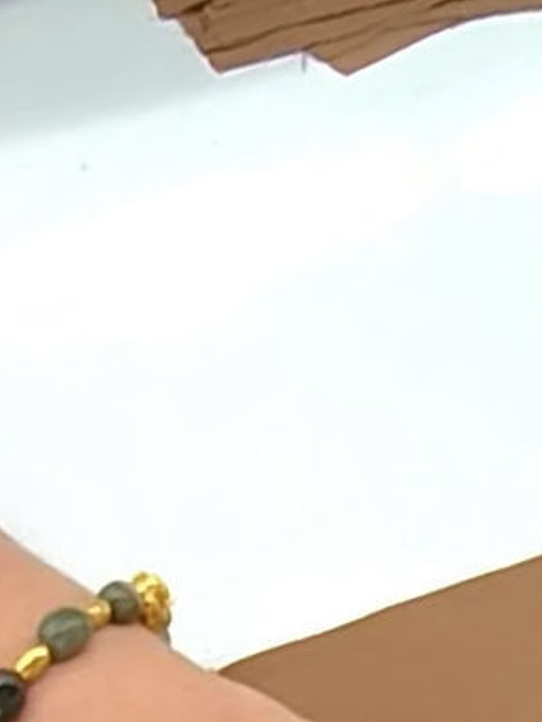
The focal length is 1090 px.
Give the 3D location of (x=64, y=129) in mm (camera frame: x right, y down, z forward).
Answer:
(-75, -84, 408)

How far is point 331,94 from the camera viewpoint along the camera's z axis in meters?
0.431

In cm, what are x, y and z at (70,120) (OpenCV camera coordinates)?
(-7.4, -8.8, 41.3)

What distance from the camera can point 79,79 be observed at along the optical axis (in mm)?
427

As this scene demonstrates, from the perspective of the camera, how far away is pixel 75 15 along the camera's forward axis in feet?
1.499

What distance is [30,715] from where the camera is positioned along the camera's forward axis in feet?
0.685

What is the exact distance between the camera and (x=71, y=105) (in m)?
0.417

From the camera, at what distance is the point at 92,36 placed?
44.5 cm

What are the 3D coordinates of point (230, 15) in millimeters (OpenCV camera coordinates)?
(-16, -138, 446)

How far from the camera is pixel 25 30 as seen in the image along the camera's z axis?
17.78 inches

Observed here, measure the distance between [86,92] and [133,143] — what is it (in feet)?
0.106

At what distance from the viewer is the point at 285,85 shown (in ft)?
1.401

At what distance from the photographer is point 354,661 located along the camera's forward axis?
0.891 ft

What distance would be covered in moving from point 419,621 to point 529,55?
0.266 meters
